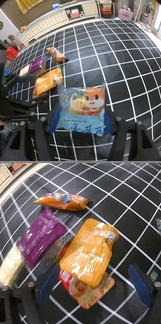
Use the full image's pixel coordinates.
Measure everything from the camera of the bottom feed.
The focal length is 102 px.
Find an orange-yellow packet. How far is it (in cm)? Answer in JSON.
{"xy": [90, 250], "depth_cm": 13.7}
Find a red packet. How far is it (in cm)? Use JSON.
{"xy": [90, 292], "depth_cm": 12.6}
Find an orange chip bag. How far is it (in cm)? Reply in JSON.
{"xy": [62, 202], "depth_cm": 15.7}
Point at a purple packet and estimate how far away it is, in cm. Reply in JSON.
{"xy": [41, 237], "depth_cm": 12.4}
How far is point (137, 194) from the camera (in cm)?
18.2
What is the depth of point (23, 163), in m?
0.812
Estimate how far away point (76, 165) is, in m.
0.221
